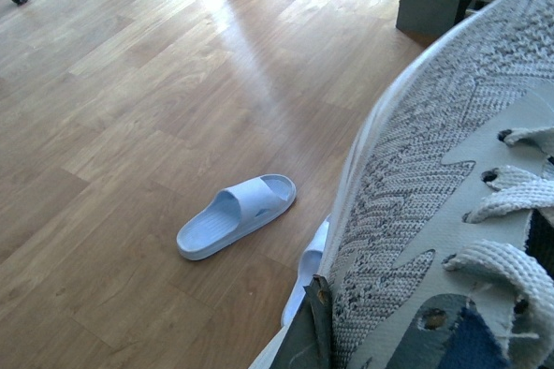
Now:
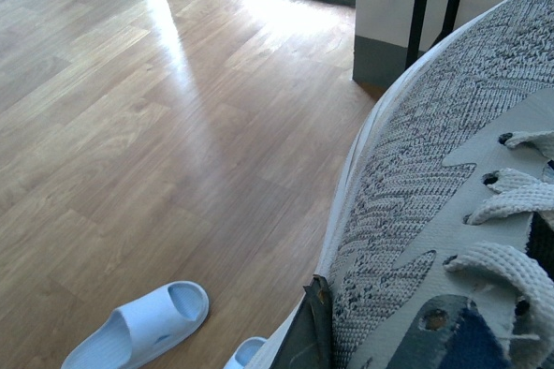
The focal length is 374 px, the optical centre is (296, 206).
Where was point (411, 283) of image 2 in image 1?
[410, 282]
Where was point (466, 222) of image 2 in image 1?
[465, 220]
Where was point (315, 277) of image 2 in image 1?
on the gripper
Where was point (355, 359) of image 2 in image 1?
on the gripper
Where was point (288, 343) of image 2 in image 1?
on the gripper
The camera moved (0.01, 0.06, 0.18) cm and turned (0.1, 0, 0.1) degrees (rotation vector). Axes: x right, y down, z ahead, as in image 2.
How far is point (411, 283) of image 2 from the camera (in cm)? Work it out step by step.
In image 1: (410, 282)
Lens distortion: small
With the camera's turn undone = (410, 282) rotated by (-0.1, 0, -0.1) degrees = (410, 282)
Parallax in x = 410 - 411 = -1 px, too small to triangulate
Estimated depth ≈ 7.5 cm
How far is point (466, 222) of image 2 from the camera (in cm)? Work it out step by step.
In image 1: (465, 220)
Lens distortion: small
With the camera's turn undone = (465, 220) rotated by (-0.1, 0, -0.1) degrees = (465, 220)
Parallax in y = 220 - 222 = -2 px, too small to triangulate
Estimated depth ≈ 7.9 cm
